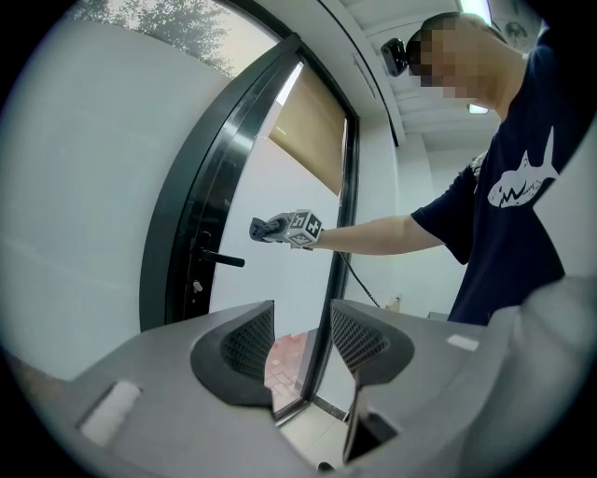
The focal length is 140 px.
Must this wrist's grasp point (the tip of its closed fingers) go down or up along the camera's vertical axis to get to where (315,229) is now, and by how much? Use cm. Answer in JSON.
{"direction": "up", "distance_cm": 7.5}

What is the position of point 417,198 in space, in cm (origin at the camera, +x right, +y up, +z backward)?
(113.0, 37.6, -109.9)

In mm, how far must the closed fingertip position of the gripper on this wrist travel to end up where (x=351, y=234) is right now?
302

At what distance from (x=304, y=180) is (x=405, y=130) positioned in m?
1.675

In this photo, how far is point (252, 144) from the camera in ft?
1.383

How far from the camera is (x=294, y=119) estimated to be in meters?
0.562

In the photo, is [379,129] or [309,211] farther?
[379,129]

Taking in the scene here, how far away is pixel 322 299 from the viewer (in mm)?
798

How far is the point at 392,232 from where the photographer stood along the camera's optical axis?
0.324m

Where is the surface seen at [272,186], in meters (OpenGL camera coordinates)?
(-0.105, 0.198, -0.522)

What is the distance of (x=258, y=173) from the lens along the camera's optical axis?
1.554 ft

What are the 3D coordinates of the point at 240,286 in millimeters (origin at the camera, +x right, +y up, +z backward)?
(-200, -164, -438)

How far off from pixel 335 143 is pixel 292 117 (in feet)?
1.289

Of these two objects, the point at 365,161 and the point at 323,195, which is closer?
the point at 323,195

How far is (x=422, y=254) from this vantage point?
0.949 m

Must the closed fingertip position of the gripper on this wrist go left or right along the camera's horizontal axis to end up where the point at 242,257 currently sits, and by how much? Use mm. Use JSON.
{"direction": "left", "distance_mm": 197}

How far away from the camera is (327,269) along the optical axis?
2.712 feet

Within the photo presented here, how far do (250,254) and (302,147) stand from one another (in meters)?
0.553

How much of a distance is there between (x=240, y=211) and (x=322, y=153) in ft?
1.937

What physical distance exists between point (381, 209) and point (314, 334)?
920 mm

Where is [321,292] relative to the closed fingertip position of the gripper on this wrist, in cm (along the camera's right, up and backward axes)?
(11.8, -27.1, -67.8)

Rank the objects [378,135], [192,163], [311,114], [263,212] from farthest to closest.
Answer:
[378,135]
[311,114]
[263,212]
[192,163]

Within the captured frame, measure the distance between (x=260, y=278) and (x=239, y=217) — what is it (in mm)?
231

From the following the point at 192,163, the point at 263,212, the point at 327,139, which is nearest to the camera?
the point at 192,163

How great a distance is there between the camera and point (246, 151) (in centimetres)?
40.6

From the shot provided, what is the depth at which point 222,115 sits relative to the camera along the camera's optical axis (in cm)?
30.0

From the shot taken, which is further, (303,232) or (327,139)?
(327,139)
